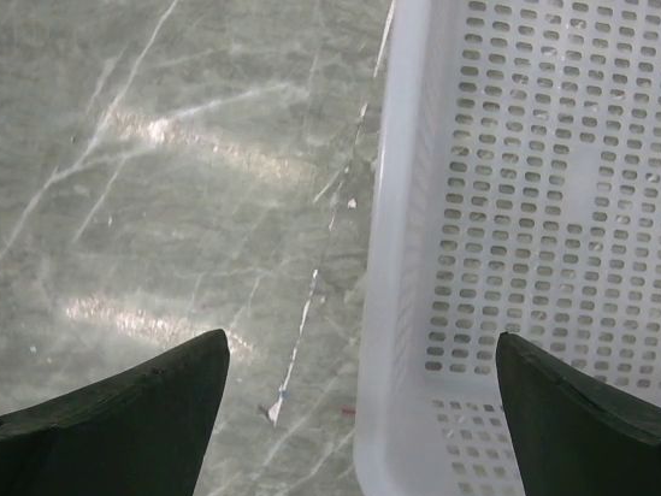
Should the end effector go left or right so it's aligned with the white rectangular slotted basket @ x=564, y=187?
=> I'm going with right.
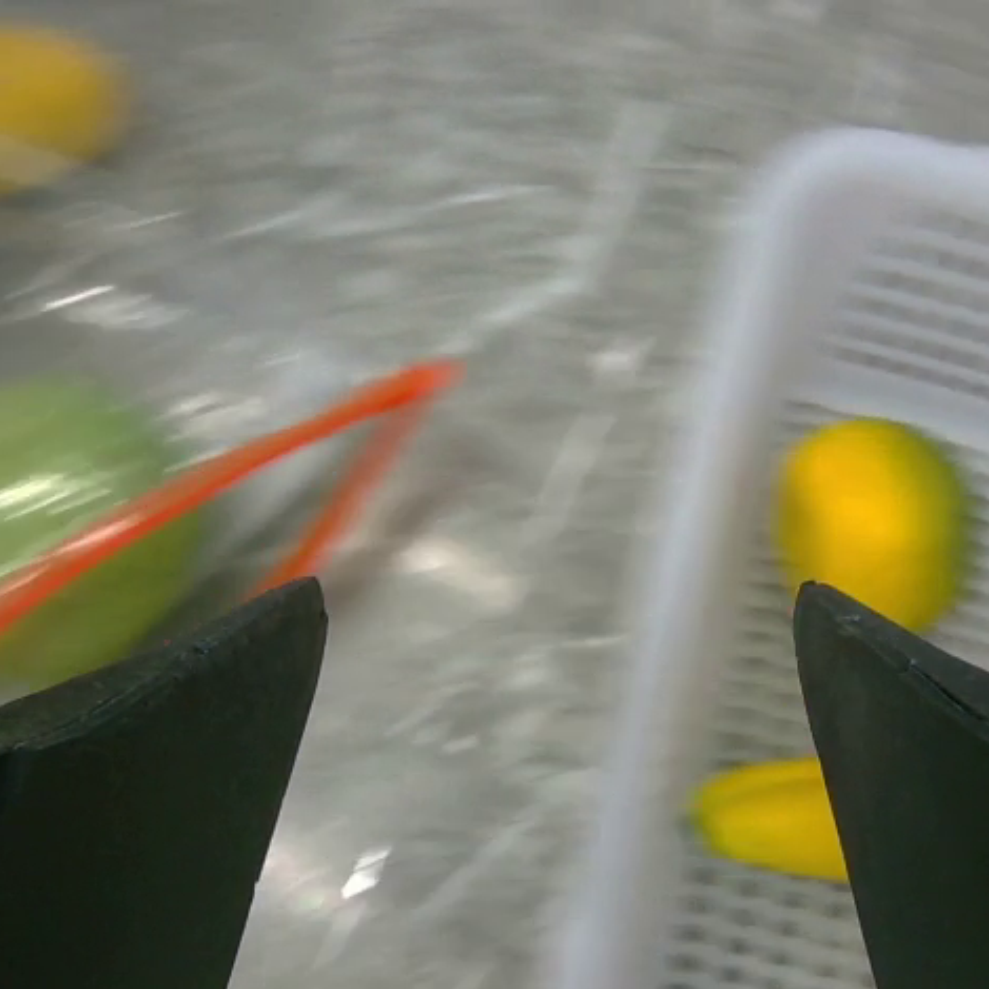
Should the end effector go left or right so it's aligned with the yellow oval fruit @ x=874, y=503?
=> I'm going with right.
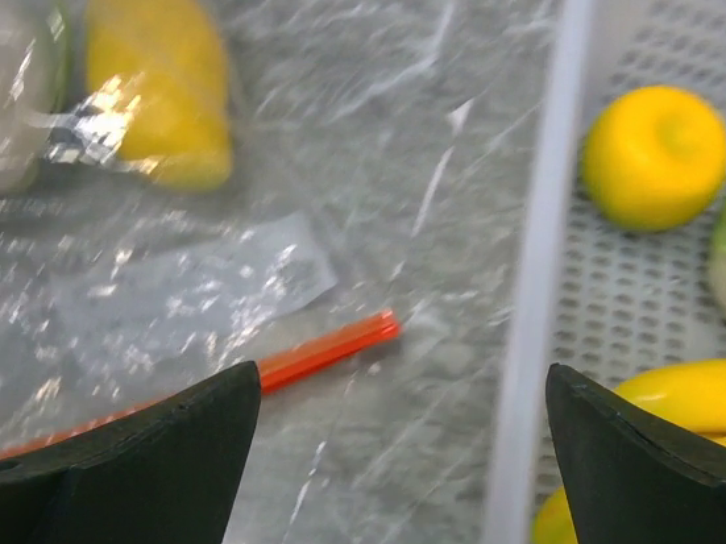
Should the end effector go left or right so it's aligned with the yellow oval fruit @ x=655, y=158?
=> I'm going with right.
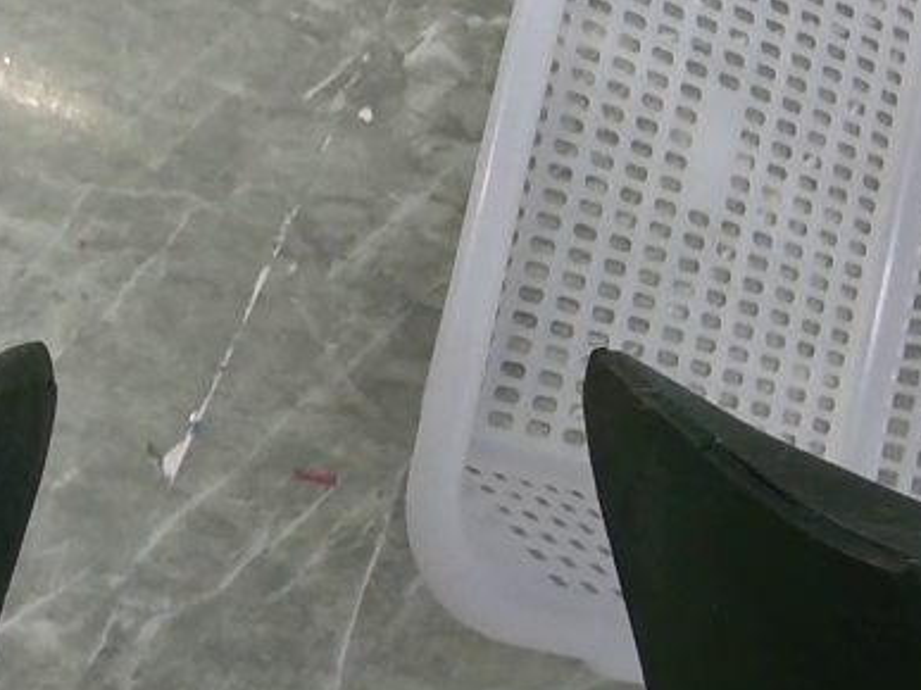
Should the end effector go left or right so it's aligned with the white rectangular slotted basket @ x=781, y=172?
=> I'm going with right.
